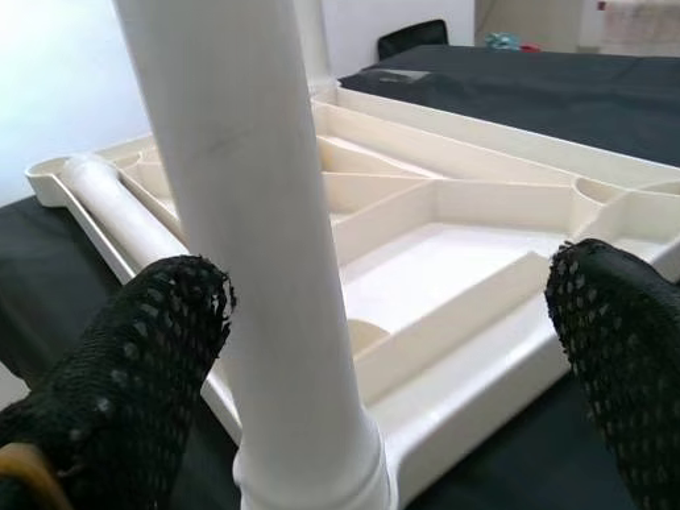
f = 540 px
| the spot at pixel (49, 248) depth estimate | 445 mm |
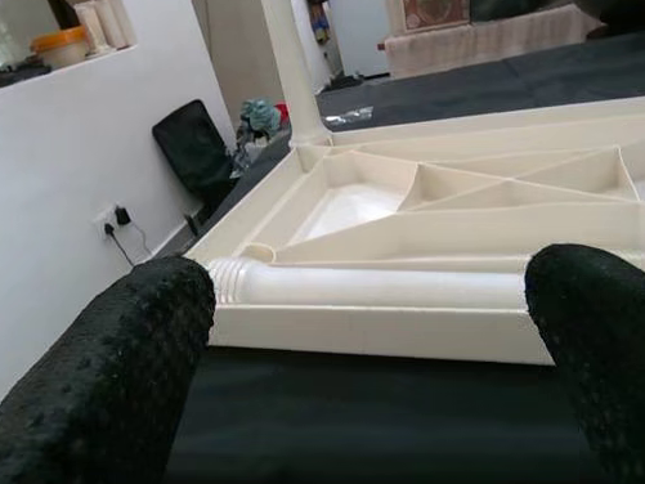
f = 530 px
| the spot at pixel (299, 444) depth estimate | 265 mm |
